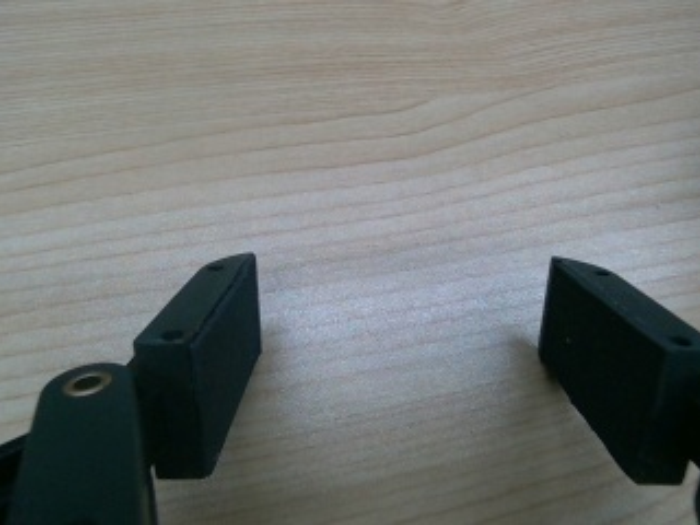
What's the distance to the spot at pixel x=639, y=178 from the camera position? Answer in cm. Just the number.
13.2
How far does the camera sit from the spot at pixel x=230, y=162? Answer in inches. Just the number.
5.3
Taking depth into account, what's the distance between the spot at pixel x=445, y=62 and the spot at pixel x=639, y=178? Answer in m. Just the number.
0.070
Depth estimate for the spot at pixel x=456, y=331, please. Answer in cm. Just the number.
11.0
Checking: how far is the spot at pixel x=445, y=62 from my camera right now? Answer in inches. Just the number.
6.1
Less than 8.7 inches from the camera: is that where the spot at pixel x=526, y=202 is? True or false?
True
